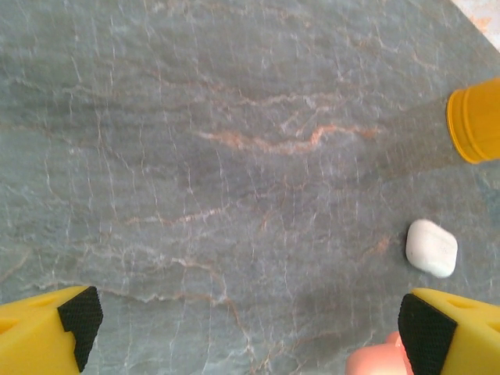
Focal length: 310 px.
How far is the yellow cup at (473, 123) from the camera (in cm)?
35.4
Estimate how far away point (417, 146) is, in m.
0.315
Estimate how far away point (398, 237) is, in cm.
28.1
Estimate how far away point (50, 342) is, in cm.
7.0
